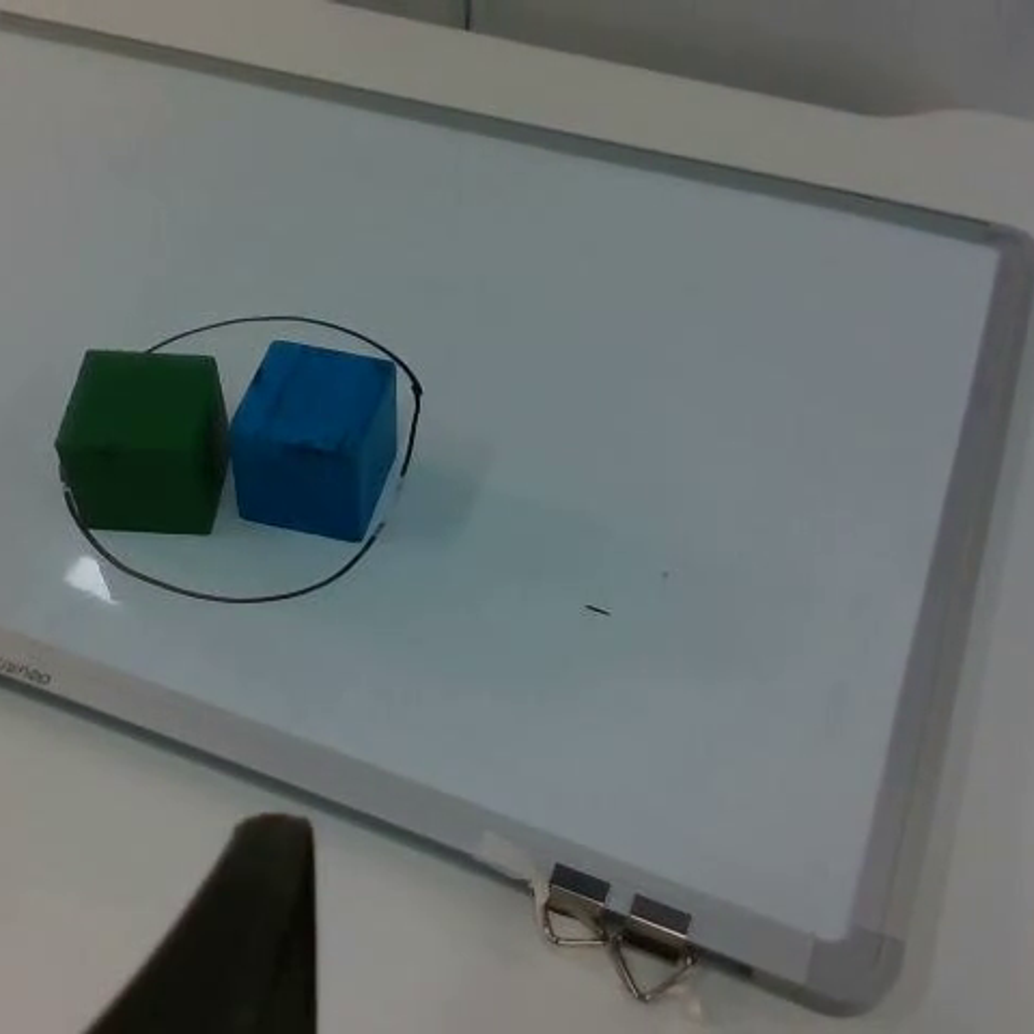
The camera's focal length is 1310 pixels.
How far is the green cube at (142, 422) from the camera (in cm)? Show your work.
Actual span ≈ 6.6 cm
Edge pixels: (138, 531), (146, 357)
Apparent span = √((146 − 138)² + (531 − 357)²) = 174 px
Distance from the camera = focal length × actual span / apparent span = 1310 × 6.6 / 174 = 49.7 cm
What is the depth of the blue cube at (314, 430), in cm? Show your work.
Actual span ≈ 6.8 cm
Edge pixels: (295, 528), (331, 350)
Apparent span = √((331 − 295)² + (528 − 350)²) = 182 px
Distance from the camera = focal length × actual span / apparent span = 1310 × 6.8 / 182 = 48.9 cm
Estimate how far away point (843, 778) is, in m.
0.427
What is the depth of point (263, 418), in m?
0.468
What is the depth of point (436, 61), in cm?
72.9
